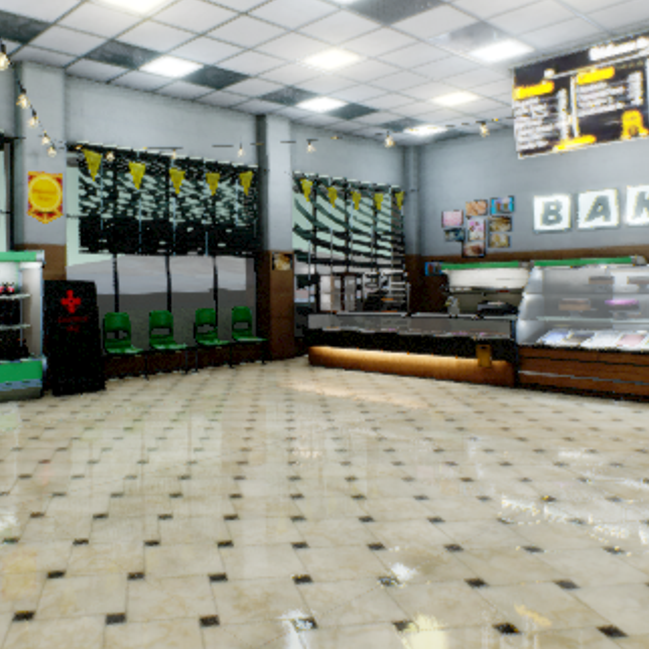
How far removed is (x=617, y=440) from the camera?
6.80m

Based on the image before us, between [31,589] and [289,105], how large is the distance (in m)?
10.6

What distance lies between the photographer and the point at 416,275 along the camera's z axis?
16.7m

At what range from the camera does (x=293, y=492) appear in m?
4.94

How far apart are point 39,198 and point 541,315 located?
778 centimetres

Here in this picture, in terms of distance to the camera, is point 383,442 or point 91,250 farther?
point 91,250

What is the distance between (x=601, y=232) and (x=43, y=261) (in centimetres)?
1106

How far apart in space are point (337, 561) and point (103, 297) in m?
17.3

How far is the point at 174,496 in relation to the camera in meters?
4.76

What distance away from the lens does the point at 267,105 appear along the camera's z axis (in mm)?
12122

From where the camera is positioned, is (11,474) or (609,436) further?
(609,436)

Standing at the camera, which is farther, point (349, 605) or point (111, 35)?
point (111, 35)

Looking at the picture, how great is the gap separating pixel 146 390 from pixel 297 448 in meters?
4.05

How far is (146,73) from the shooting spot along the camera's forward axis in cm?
979

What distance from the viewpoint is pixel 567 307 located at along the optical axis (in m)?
9.60

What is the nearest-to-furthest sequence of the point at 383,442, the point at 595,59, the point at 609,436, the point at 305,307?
1. the point at 383,442
2. the point at 609,436
3. the point at 595,59
4. the point at 305,307

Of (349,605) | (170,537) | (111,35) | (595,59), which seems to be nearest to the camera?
(349,605)

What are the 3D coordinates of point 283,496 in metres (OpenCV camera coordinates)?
(-0.34, 1.23, 4.84)

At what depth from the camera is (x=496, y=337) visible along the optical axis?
1011 centimetres

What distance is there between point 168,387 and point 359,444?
13.9ft

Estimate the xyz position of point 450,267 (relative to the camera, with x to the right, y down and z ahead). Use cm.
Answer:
(281, -142, 1570)

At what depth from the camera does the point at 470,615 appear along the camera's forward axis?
326 cm

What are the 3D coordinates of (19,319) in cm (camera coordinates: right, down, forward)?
(-447, -7, 883)
